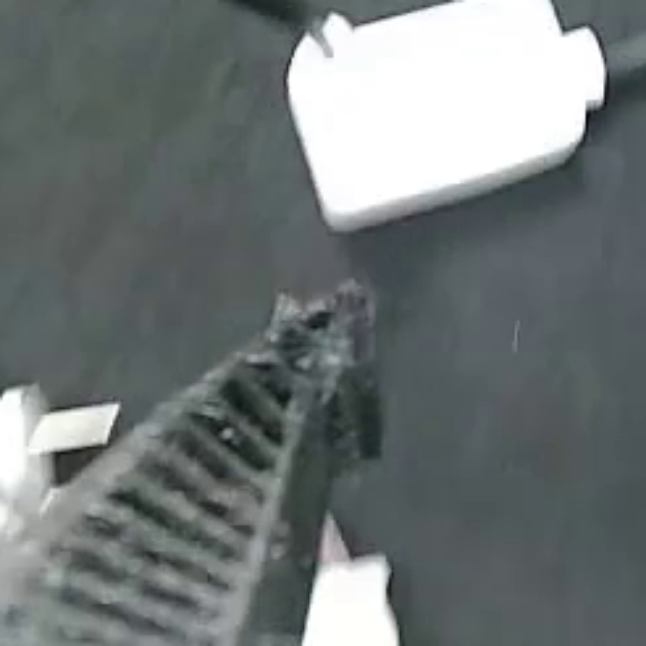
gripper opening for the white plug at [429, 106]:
3.4 cm.
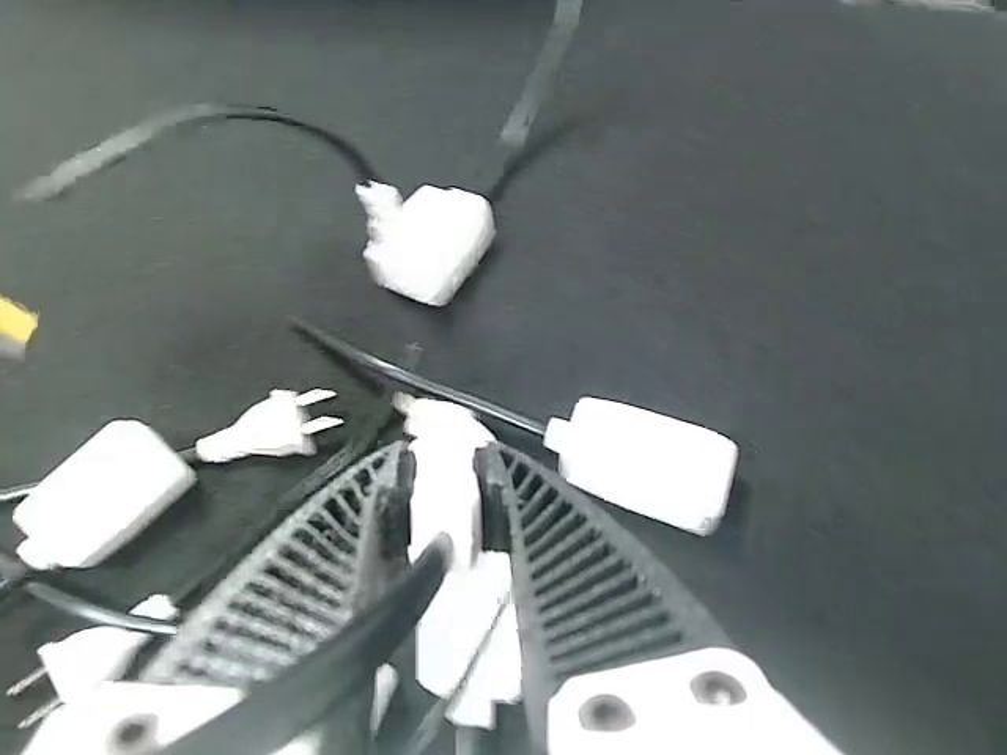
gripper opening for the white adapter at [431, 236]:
4.9 cm.
